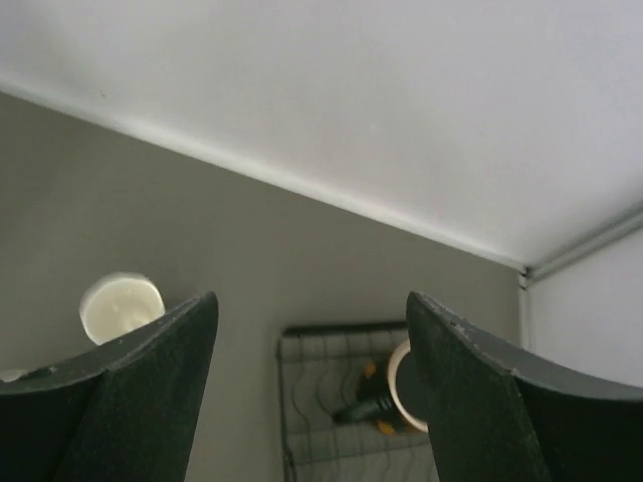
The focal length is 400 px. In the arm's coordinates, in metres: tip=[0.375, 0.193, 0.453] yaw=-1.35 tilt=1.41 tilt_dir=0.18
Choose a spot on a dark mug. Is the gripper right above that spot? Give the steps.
Dark mug: pixel (389, 402)
Where the gripper would land: (233, 423)
Error right in the picture ≈ 0.165 m
Error up in the picture ≈ 0.013 m
Picture right, in the arm's axes = (cos(yaw), sin(yaw)) = (cos(-1.35), sin(-1.35)) = (0.219, -0.976)
Picture up, in the arm's axes = (-sin(yaw), cos(yaw)) = (0.976, 0.219)
Move = error right × picture right + error up × picture up = 0.165 × (0.219, -0.976) + 0.013 × (0.976, 0.219) = (0.049, -0.158) m
Target = tip + move = (0.375, 0.193) + (0.049, -0.158) = (0.424, 0.035) m
Distance to move = √(0.049² + (-0.158)²) = 0.165 m
Lined up (within 0.02 m)? 0.165 ≥ 0.02, so no
